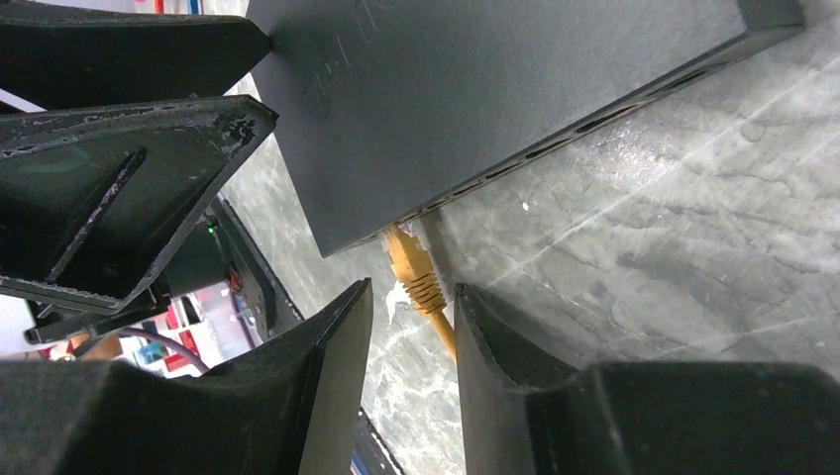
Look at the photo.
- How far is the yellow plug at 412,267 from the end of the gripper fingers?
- 0.010 m
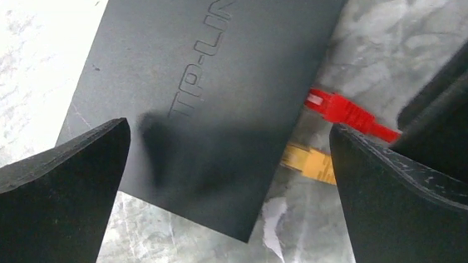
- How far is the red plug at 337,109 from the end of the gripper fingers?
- 0.052 m
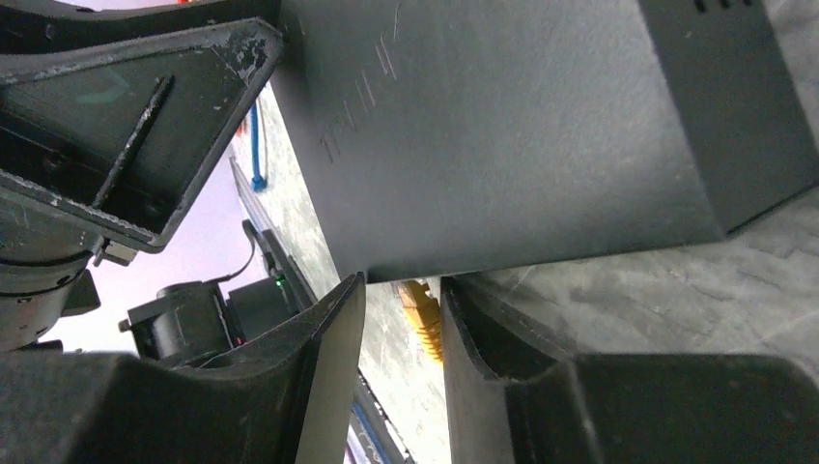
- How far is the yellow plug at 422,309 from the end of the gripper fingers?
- 0.012 m
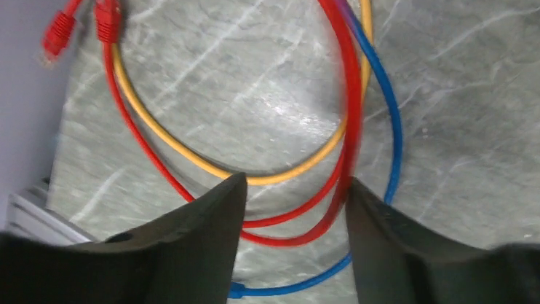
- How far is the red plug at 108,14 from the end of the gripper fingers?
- 0.178 m
